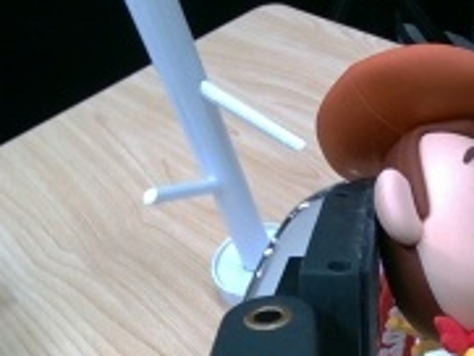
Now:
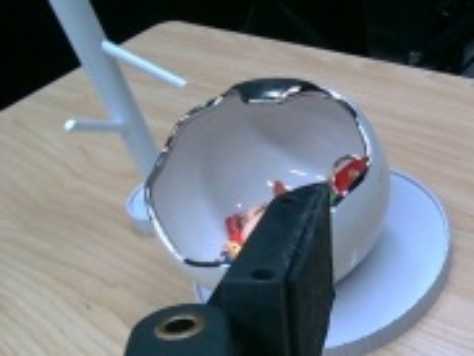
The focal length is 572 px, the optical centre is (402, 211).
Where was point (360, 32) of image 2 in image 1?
[464, 7]
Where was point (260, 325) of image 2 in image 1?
on the gripper
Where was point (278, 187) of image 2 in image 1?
hidden
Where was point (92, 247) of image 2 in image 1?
[167, 313]
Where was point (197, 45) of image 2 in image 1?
[304, 40]
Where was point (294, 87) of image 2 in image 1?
hidden
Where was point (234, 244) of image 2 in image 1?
out of view
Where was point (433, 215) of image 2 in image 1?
out of view
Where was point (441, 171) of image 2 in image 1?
out of view
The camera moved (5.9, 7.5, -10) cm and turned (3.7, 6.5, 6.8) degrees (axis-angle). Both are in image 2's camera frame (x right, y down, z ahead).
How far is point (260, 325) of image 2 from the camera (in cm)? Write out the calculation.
In image 1: it moves with the camera, so can't triangulate
Estimated depth ≈ 7.4 cm
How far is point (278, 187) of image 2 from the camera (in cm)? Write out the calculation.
In image 1: hidden, so can't triangulate
Estimated depth ≈ 35.7 cm
